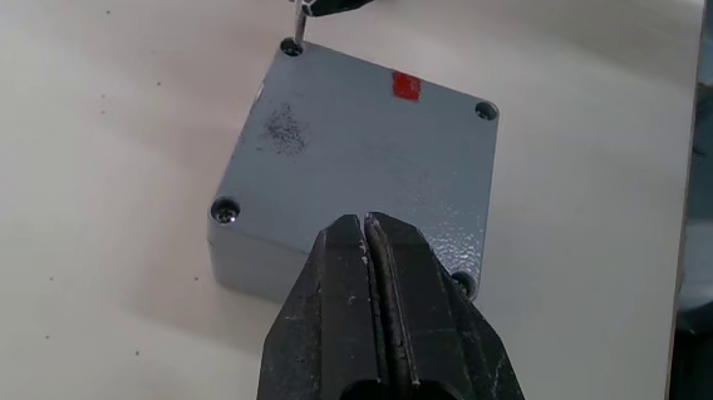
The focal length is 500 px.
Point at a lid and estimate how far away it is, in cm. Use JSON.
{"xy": [353, 143], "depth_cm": 14.9}
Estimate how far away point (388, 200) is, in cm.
14.2
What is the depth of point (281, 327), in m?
0.067
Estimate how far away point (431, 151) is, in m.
0.152
